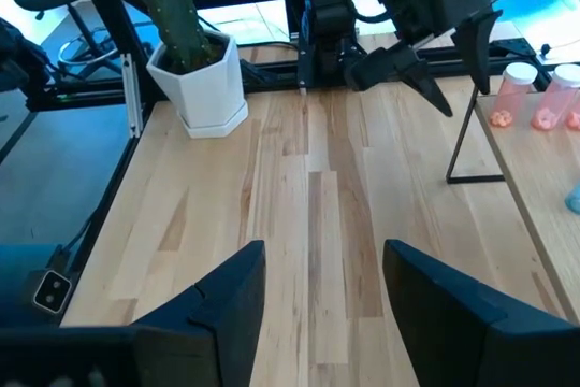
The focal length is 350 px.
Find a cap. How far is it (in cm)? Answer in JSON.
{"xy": [520, 73], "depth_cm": 32.8}
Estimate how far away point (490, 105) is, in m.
0.386
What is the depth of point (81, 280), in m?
0.472
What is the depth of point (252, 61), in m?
0.769
